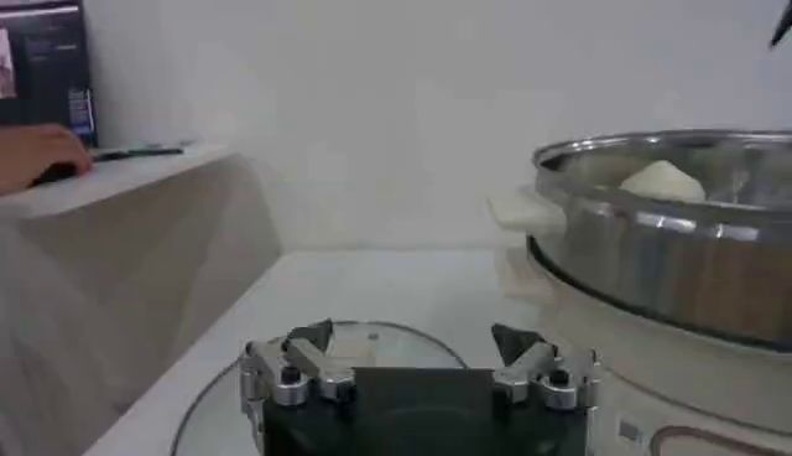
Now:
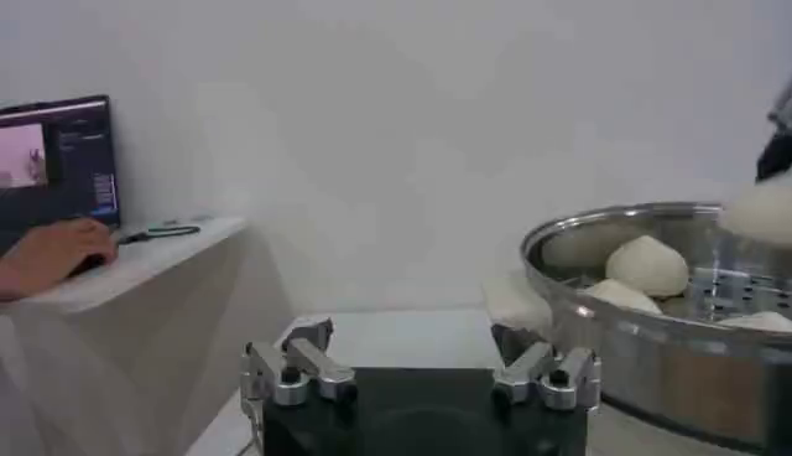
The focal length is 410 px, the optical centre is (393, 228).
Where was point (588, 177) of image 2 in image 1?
[598, 116]
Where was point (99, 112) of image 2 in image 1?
[73, 19]
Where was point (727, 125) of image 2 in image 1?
[754, 62]
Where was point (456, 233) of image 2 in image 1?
[454, 171]
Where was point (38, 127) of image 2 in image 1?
[4, 32]
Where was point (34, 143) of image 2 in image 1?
[2, 51]
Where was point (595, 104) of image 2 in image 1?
[613, 34]
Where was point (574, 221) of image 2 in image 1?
[590, 144]
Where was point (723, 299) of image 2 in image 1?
hidden
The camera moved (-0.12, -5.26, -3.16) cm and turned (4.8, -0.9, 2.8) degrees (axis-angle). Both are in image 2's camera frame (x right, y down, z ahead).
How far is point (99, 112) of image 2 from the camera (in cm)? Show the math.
Same point in image 1: (73, 19)
Lens distortion: small
Corrected for the turn = (73, 19) rotated by (-4.8, 0.9, -2.8) degrees = (86, 77)
Parallax in y = 77 - 112 = -35 px
Pixels from centre = 77 - 228 = -151 px
Depth = (focal length · move down - pixels from centre · move ahead) / parallax = (410 · (-5.26) - (-151) · (-3.16)) / (-35) = (-2156.6 - 477.16) / (-35) = -2633.76 / (-35) = 75.3 cm
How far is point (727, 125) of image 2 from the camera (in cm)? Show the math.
Same point in image 1: (754, 62)
Lens distortion: small
Corrected for the turn = (754, 62) rotated by (-4.8, 0.9, -2.8) degrees = (746, 82)
Parallax in y = 82 - 125 = -43 px
Pixels from centre = 82 - 228 = -146 px
Depth = (focal length · move down - pixels from centre · move ahead) / parallax = (410 · (-5.26) - (-146) · (-3.16)) / (-43) = (-2156.6 - 461.36) / (-43) = -2617.96 / (-43) = 60.9 cm
